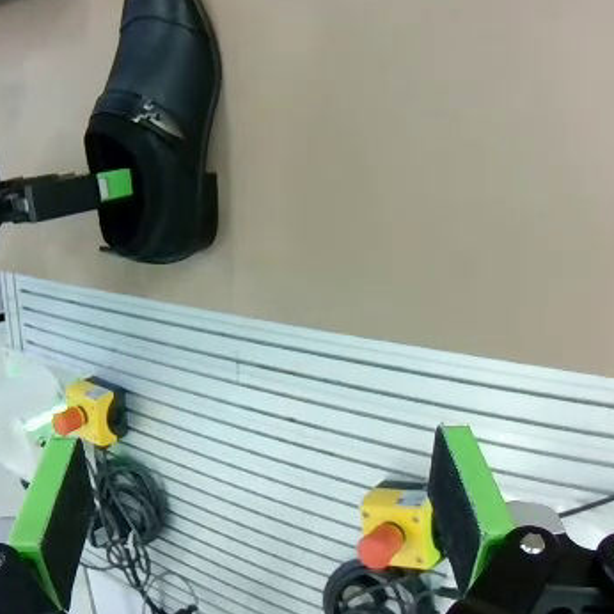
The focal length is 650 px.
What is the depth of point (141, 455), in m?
0.931
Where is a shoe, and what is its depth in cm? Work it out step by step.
Position in the image: (149, 126)
Endpoints: (95, 107), (214, 110)
Span in pixels = √((214 - 95)² + (110 - 107)²) = 119 px
Real span ≈ 9.8 cm
Distance from the camera = focal length × real span / span in pixels = 650 × 9.8 / 119 = 53.5 cm
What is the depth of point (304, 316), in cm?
53.6
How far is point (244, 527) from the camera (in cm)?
83.2
